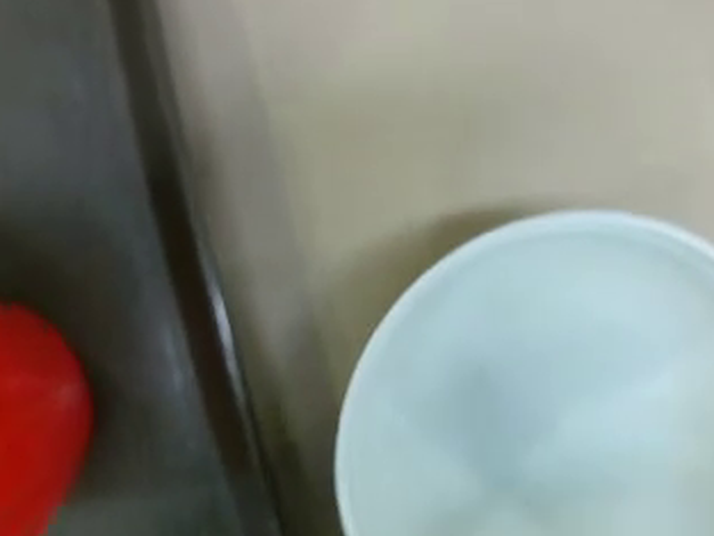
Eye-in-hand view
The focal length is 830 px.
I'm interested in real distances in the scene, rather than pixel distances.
> how far between the spot at (564, 496) and the spot at (226, 140)
A rough figure will do. Reply in plain English.
Around 14 cm.
> camera to the bowl located at (573, 448) distance pls
A rough figure will do. Reply in plain English.
The depth is 23 cm.
> how far apart the spot at (65, 420) and the bowl located at (573, 448)
A rough figure will do. Reply in plain English.
About 14 cm, straight-line.
> How much distance separates the camera from the spot at (226, 140)? A rough figure will do. Reply in plain English.
22 cm.
> In the actual world, the spot at (270, 21) is how far from the spot at (484, 172)? A rough figure will do. Reply in plain English.
Roughly 7 cm.
